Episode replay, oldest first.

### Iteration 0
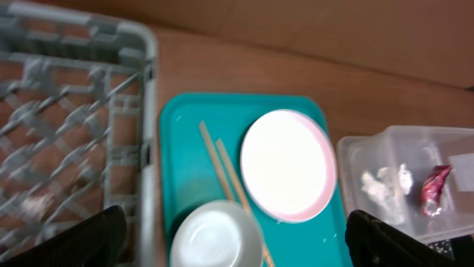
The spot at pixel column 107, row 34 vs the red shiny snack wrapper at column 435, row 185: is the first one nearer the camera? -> Yes
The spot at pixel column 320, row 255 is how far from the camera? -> I'd estimate 40.0 cm.
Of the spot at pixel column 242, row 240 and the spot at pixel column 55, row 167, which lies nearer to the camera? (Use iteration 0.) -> The spot at pixel column 55, row 167, it seems.

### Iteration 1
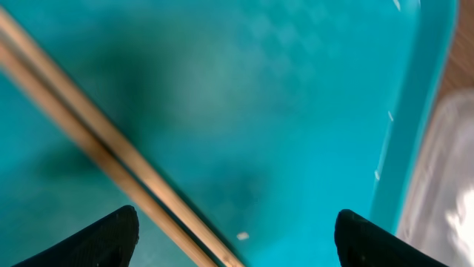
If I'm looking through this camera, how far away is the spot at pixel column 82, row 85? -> The spot at pixel column 82, row 85 sits about 11.1 cm away.
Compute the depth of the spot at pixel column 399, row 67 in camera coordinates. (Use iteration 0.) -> I'd estimate 58.4 cm.
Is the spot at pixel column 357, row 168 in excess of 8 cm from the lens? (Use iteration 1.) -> Yes
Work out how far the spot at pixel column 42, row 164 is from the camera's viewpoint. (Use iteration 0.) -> 29.1 cm from the camera.
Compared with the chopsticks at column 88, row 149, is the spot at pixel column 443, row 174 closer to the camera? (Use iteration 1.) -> No
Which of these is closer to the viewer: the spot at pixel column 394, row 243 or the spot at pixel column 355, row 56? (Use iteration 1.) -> The spot at pixel column 394, row 243 sits closer.
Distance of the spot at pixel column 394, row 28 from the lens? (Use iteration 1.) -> Estimated at 16.7 cm.
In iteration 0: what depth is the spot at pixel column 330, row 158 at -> That's 44.1 cm.
